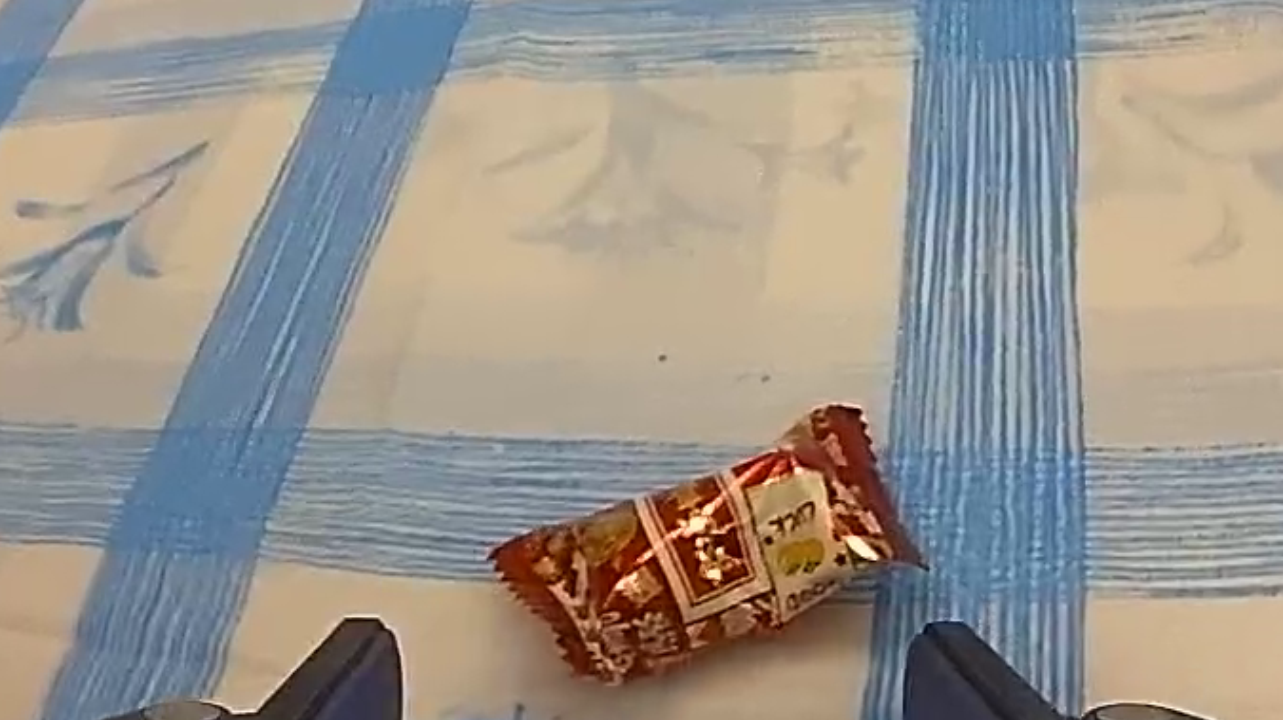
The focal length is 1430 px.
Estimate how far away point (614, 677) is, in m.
0.182
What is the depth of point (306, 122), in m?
0.281
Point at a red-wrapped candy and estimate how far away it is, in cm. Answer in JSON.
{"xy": [704, 561], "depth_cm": 17.8}
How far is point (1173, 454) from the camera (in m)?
0.190
